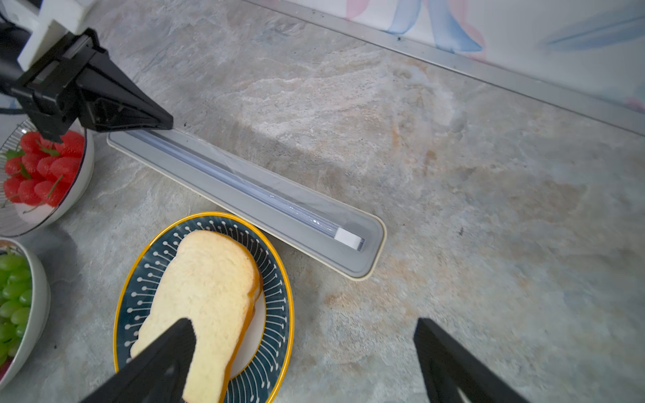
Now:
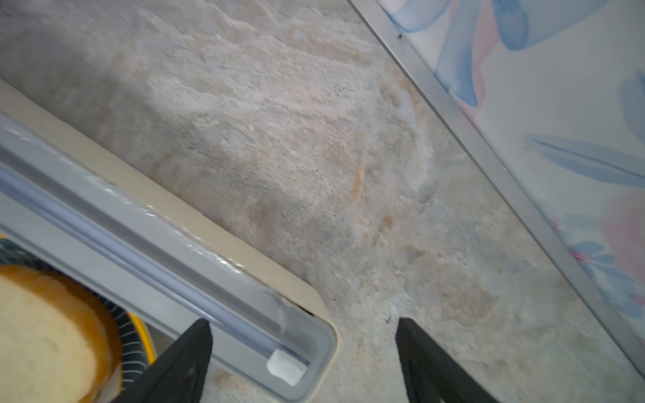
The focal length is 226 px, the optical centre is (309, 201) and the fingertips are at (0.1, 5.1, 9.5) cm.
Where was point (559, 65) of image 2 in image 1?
out of view
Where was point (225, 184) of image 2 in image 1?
[303, 168]
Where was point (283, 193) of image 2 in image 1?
[342, 161]
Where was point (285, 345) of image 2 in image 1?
[346, 228]
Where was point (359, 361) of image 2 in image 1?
[444, 272]
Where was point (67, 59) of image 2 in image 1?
[214, 134]
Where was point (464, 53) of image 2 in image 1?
[449, 20]
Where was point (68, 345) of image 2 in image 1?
[238, 260]
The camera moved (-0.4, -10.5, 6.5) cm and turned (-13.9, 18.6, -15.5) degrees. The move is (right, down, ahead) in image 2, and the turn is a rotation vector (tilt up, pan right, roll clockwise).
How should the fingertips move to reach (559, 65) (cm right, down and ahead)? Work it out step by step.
In image 1: out of view, so can't triangulate
Depth ≈ 17.0 cm
Right of the camera ≈ 18.9 cm
Down from the camera ≈ -9.5 cm
From the fingertips = (right, down, depth) - fingertips = (18.9, -9.5, 17.0) - (0.1, 5.1, 9.5) = (18.8, -14.6, 7.5) cm
Would closing now pinch that exact spot? no
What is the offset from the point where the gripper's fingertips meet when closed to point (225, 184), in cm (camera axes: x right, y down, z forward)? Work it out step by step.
In image 1: (303, 168)
Lens distortion: small
Corrected for the turn = (303, 168) rotated by (13.9, -18.6, 15.5) degrees = (242, 94)
Parallax in y = 94 - 184 = -90 px
Pixels from centre = 94 - 201 = -107 px
Depth = (focal length · move down - pixels from centre · move ahead) / parallax = (226 · (-10.5) - (-107) · 6.5) / (-90) = (-2373 - (-695.5)) / (-90) = -1677.5 / (-90) = 18.6 cm
Right of the camera = (x - centre x) · depth / focal length = (225 - 309) · 18.6 / 226 = -6.9 cm
Down from the camera = (y - centre y) · depth / focal length = (184 - 201) · 18.6 / 226 = -1.4 cm
From the fingertips = (right, down, depth) - fingertips = (-6.9, -1.4, 18.6) - (0.1, 5.1, 9.5) = (-7.0, -6.5, 9.1) cm
Would closing now pinch that exact spot? no
